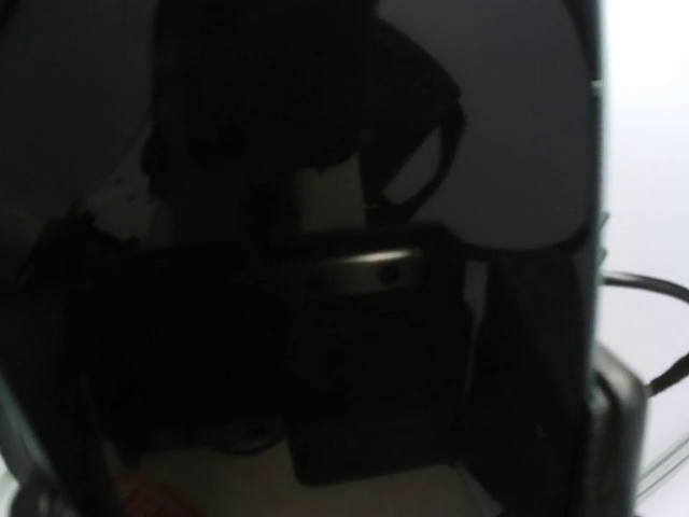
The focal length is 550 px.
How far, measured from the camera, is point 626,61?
0.545m

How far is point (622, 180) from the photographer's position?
59.6 centimetres
